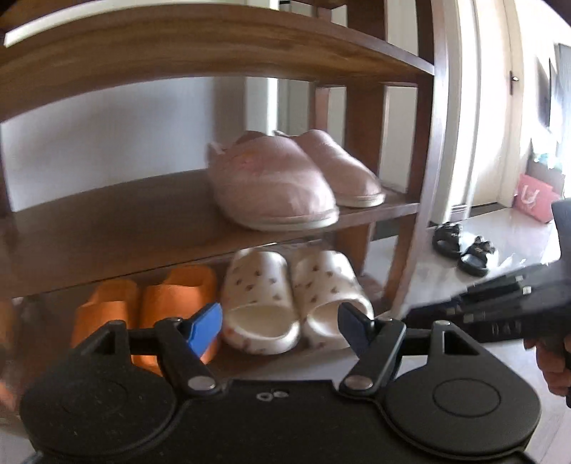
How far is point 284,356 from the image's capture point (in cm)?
32.3

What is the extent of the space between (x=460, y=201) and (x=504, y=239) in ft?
0.89

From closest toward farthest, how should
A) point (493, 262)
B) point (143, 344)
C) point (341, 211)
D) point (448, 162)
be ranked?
point (143, 344)
point (341, 211)
point (493, 262)
point (448, 162)

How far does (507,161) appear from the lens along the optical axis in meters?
1.29

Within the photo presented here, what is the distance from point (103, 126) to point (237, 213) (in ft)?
1.34

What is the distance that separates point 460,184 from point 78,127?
1.31m

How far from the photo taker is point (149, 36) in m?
0.15

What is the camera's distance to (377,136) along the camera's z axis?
1.222 feet

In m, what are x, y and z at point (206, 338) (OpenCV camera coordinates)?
(-0.036, 0.043, 0.111)

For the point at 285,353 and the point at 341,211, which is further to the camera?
the point at 285,353

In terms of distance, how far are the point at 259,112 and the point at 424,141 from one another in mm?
367

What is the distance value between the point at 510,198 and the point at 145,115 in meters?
2.13

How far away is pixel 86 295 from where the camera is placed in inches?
14.87

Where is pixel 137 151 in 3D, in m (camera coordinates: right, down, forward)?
(-0.295, -0.184, 0.450)

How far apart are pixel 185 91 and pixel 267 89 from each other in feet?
0.58

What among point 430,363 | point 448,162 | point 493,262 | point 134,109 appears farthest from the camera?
point 448,162

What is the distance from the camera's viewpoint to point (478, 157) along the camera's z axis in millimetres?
936

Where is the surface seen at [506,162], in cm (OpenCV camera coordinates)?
(151.2, -55.6, 129.1)

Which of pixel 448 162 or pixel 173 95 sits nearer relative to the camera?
pixel 173 95

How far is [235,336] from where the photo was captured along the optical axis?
0.32 m

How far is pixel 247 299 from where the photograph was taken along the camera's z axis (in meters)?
0.33

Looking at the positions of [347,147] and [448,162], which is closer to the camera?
[347,147]

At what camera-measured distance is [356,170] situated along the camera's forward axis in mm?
277
